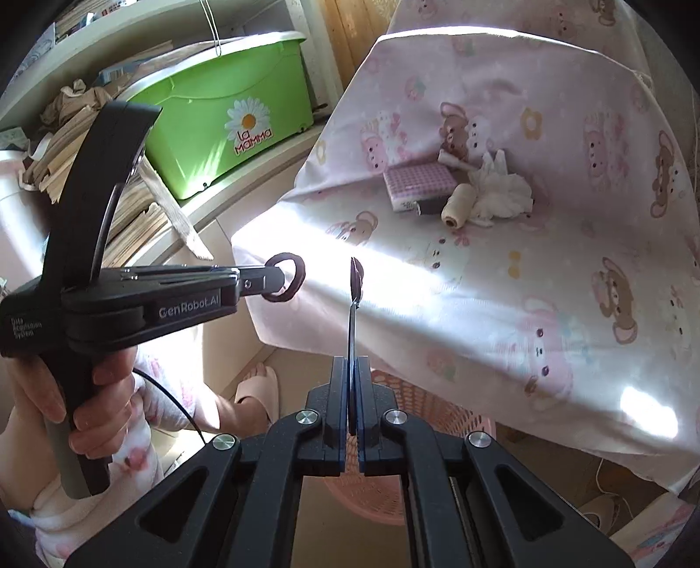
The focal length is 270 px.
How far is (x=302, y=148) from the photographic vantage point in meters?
0.527

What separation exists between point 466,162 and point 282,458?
0.320 meters

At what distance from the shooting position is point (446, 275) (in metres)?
0.204

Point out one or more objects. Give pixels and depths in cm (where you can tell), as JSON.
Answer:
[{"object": "basket", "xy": [416, 402], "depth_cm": 46.7}, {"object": "metal spoon", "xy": [355, 279], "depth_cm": 16.6}, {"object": "hair tie", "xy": [286, 284]}]

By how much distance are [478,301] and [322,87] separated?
68.2cm

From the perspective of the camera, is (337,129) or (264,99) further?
(264,99)

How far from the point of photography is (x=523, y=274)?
18.6cm

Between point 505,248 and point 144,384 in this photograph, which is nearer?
point 505,248

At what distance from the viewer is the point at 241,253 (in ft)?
1.025

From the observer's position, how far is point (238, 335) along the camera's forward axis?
0.590 m

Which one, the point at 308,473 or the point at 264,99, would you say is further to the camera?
the point at 264,99

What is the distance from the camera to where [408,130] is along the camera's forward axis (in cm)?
25.7

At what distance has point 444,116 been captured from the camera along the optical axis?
22.7 cm

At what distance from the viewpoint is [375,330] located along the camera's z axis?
20.7 cm

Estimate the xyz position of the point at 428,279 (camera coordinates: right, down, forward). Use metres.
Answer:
(0.062, -0.012, 0.204)

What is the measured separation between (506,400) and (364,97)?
0.341m

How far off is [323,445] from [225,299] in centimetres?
7.3

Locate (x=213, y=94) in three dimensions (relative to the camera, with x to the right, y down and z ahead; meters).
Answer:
(-0.255, -0.376, 0.349)
